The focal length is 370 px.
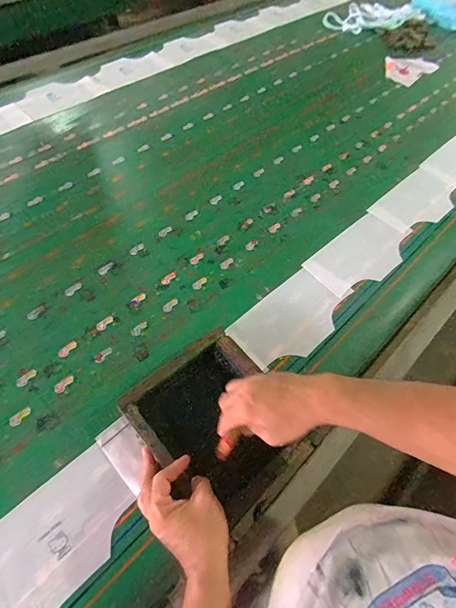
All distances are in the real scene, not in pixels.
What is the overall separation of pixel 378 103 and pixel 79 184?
3.093 feet

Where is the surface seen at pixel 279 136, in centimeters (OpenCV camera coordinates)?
(14.2, -46.7, 104.2)

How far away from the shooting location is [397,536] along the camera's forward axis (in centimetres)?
36.4

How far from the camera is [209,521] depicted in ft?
1.49

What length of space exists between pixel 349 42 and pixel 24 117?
1.25 m

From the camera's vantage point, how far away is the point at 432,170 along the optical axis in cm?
102.4

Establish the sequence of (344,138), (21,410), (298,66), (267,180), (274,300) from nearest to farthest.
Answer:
(21,410)
(274,300)
(267,180)
(344,138)
(298,66)

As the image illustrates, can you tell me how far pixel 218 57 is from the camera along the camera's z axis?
4.040 ft

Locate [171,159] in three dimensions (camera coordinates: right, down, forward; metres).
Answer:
(-0.144, -0.372, 0.958)

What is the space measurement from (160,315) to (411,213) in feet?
2.38

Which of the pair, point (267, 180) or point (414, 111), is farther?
point (414, 111)

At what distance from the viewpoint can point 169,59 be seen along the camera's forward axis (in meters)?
1.23

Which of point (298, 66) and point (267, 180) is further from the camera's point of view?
point (298, 66)

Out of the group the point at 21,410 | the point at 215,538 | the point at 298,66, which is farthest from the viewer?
the point at 298,66

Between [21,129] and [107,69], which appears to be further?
[107,69]

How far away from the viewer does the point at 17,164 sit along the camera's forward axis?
91.6 cm

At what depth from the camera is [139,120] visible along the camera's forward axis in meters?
1.05

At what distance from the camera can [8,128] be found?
3.288 feet

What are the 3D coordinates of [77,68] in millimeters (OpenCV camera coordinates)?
(-505, -791, 1253)

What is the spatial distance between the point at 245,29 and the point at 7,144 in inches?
38.57

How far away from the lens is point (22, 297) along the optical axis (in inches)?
27.65

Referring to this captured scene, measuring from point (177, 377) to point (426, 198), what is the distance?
2.670 feet

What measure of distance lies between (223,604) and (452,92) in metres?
1.60
